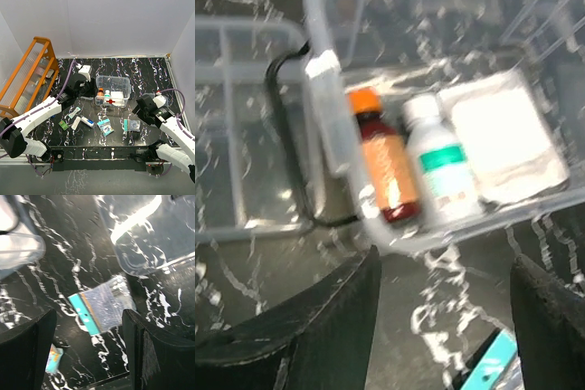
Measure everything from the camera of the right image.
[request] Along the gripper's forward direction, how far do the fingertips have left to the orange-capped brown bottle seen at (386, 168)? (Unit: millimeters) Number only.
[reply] 138
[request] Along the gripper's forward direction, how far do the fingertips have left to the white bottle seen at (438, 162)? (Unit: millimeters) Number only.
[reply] 151
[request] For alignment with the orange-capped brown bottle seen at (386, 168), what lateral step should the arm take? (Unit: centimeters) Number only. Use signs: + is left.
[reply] +4.3
